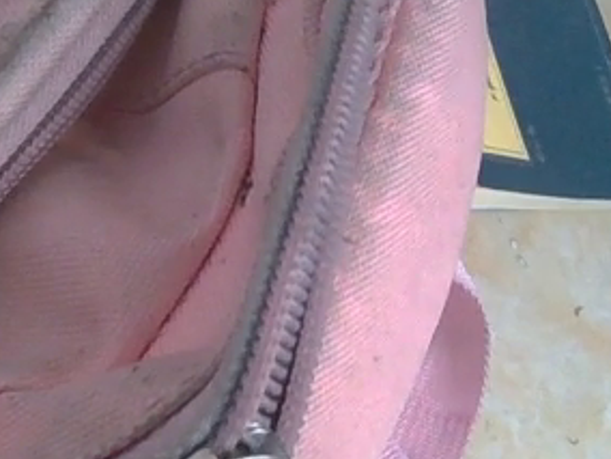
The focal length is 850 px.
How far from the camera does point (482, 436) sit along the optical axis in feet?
0.926

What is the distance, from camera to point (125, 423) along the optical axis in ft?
0.333

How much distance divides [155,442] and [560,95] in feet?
0.984

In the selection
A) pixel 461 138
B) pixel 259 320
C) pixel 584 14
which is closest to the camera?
pixel 259 320

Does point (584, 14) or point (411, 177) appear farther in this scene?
point (584, 14)

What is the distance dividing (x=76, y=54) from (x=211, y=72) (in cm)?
2.7

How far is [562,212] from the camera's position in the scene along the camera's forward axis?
348 mm

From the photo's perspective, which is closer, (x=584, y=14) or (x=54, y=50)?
(x=54, y=50)

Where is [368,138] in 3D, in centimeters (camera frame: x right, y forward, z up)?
(0.8, 11.6, 1.2)

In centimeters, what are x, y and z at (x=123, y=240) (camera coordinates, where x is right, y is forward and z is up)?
(-3.3, 15.0, -0.2)

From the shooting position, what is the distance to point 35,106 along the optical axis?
0.159 metres

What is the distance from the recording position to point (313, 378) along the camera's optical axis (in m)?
0.101

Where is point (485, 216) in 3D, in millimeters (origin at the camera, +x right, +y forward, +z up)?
(66, 323, 4)

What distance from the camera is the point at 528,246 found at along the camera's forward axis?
1.081 ft

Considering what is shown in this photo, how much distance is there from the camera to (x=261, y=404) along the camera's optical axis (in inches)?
3.75

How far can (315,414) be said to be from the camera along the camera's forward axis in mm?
101

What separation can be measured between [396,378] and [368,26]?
50mm

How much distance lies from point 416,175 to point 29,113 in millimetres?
80

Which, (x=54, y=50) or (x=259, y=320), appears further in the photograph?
(x=54, y=50)

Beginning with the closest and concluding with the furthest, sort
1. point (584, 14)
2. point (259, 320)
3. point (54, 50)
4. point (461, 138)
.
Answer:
point (259, 320) → point (461, 138) → point (54, 50) → point (584, 14)

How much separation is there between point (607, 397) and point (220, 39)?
22.3 cm

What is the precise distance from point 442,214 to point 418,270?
1.0cm

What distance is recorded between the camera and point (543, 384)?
1.006ft
